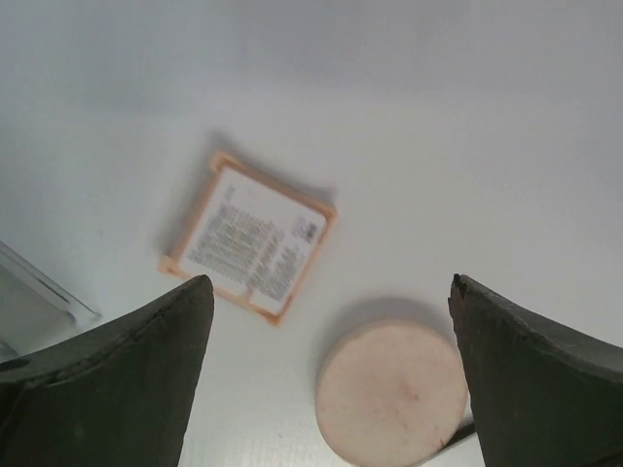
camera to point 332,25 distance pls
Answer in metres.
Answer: 0.216 metres.
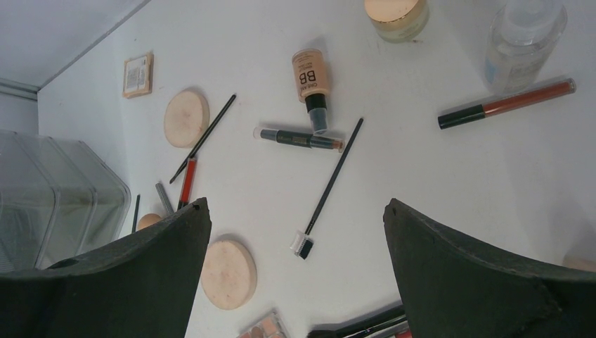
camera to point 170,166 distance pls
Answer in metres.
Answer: 0.486 metres.
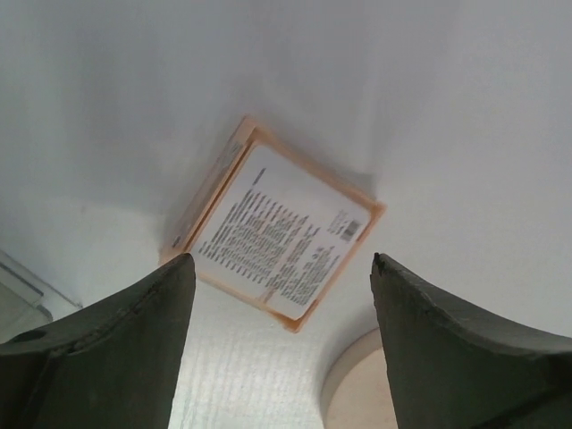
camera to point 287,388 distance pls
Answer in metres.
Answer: 0.192 metres.
